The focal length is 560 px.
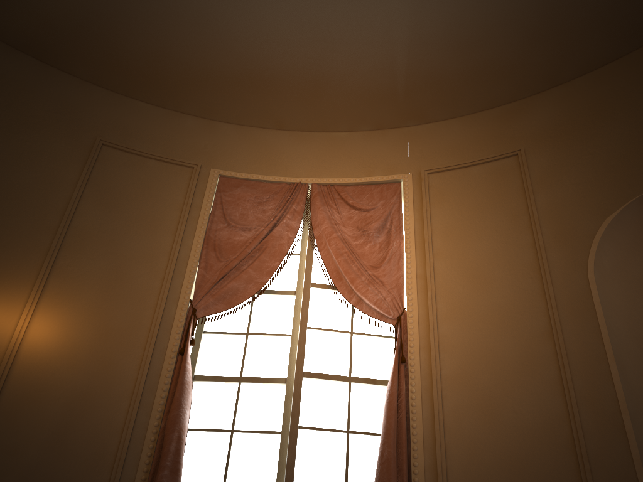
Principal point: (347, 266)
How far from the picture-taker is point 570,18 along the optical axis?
136 inches

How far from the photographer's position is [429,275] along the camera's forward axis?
133 inches

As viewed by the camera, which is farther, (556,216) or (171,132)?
(171,132)

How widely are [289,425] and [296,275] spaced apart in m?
1.04

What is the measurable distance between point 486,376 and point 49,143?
3.06 meters

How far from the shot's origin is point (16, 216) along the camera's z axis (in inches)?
128

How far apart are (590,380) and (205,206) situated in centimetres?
257

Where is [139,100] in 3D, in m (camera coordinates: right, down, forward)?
(-1.53, -1.23, 4.10)

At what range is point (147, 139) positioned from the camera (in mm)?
3946

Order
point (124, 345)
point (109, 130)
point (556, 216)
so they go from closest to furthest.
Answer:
point (124, 345), point (556, 216), point (109, 130)

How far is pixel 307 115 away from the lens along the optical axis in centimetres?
416

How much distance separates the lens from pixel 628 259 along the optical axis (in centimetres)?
323

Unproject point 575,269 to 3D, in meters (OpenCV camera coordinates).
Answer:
(1.26, 0.02, 3.08)

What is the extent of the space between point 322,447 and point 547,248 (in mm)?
1709

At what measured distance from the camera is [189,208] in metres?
3.72

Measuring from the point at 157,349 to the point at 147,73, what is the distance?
6.58 ft

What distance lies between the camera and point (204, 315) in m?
3.33

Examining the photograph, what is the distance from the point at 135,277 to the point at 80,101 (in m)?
1.44

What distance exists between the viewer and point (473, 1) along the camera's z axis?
3.39m

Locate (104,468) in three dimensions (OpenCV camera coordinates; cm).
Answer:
(-119, 99, 274)

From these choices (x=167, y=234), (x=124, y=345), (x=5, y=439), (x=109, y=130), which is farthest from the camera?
(x=109, y=130)

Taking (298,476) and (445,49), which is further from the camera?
(445,49)
